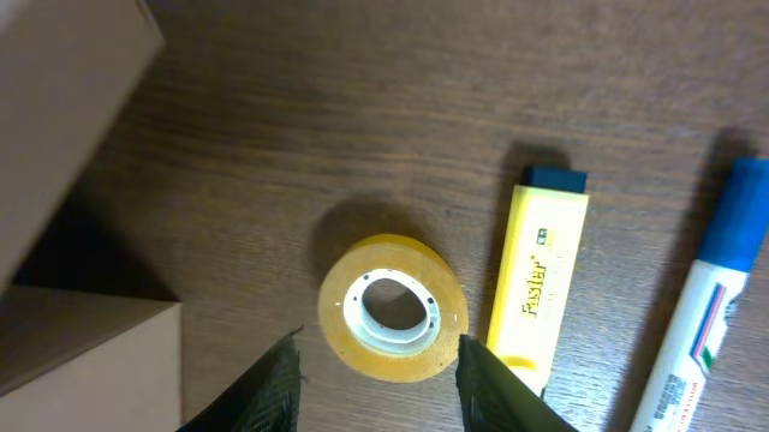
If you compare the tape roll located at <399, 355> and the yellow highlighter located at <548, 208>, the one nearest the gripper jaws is the tape roll.
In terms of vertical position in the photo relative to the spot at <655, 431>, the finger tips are further up.
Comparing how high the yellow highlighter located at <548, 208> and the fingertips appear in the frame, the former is higher.
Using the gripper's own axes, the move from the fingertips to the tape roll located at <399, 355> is 0.007 m to the right, 0.041 m down and 0.043 m forward.
